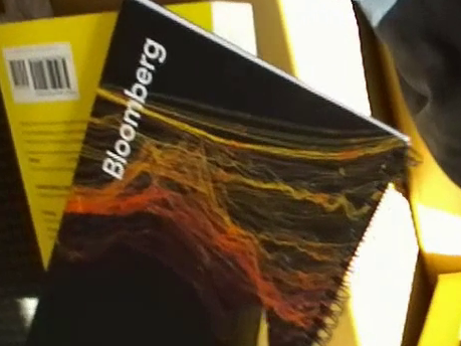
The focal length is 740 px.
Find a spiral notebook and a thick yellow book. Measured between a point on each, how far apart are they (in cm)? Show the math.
Spiral notebook: pixel (235, 174), depth ≈ 35.6 cm
Thick yellow book: pixel (48, 51), depth ≈ 37.5 cm
Gap in the image plane ≈ 11.7 cm
Depth gap = 37.5 − 35.6 = 1.9 cm
Distance = √(gap in the image plane² + depth gap²) = √(11.7² + 1.9²) = 11.9 cm
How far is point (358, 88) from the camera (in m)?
0.574
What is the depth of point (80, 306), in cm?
40.6
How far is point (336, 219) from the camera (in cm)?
34.9
